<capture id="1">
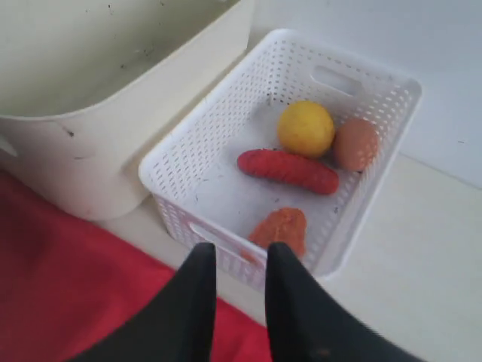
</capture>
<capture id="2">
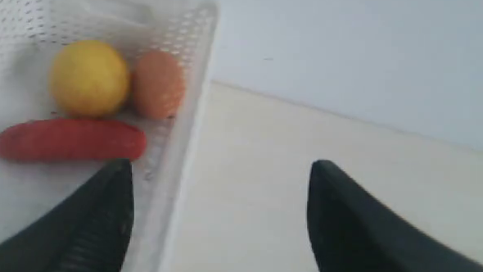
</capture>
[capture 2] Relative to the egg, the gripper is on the right.
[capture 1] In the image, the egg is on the right.
